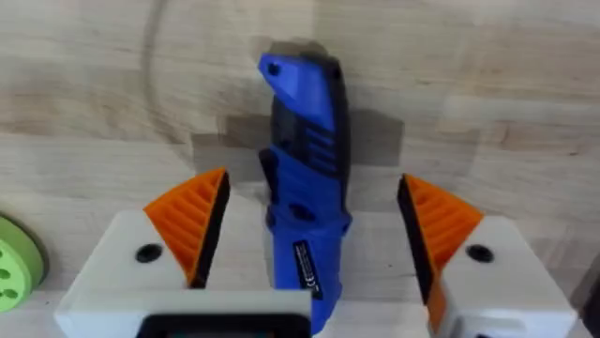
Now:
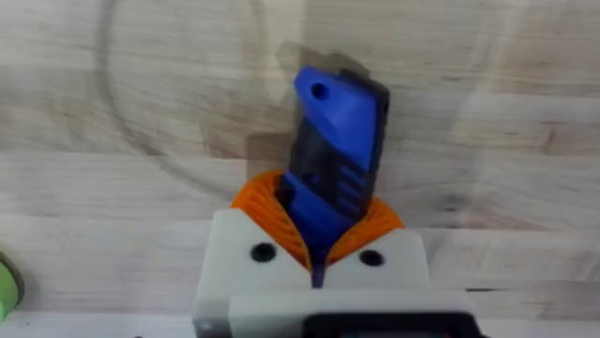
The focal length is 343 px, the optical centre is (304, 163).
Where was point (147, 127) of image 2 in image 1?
[172, 118]
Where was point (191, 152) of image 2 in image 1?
[207, 141]
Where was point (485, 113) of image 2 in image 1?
[451, 112]
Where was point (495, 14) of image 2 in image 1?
[455, 32]
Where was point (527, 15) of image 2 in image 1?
[480, 33]
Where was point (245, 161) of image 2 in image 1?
[250, 150]
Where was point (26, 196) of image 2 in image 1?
[62, 178]
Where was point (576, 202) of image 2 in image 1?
[532, 191]
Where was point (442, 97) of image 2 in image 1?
[416, 98]
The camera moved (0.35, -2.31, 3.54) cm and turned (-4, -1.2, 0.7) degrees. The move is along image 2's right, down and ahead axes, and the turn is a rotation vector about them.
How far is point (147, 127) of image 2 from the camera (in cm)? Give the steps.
Match in image 1: (172, 118)
Lens distortion: small
Without the rotation = (172, 118) rotated by (4, 1.2, -0.7) degrees = (178, 95)
Shift in y = 95 - 127 = -32 px
Pixels from centre = 95 - 163 = -68 px
Depth = (focal length × move down - pixels from centre × move ahead) / shift = (343 × (-2.31) - (-68) × 3.54) / (-32) = (-792.33 - (-240.72)) / (-32) = -551.61 / (-32) = 17.2 cm
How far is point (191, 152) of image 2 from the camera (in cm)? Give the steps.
Match in image 1: (207, 141)
Lens distortion: small
Without the rotation = (207, 141) rotated by (4, 1.2, -0.7) degrees = (214, 118)
Shift in y = 118 - 152 = -34 px
Pixels from centre = 118 - 163 = -45 px
Depth = (focal length × move down - pixels from centre × move ahead) / shift = (343 × (-2.31) - (-45) × 3.54) / (-34) = (-792.33 - (-159.3)) / (-34) = -633.03 / (-34) = 18.6 cm
